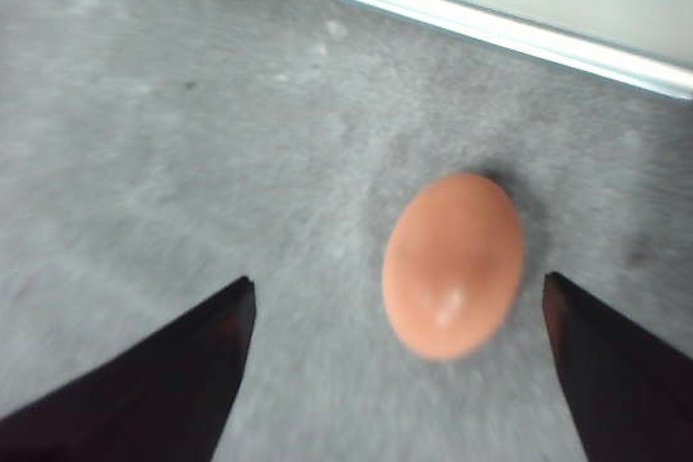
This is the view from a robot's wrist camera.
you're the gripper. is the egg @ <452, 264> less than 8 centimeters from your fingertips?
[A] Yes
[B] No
A
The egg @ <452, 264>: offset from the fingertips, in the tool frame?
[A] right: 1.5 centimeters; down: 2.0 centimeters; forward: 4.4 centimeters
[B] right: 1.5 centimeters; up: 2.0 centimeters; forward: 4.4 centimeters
A
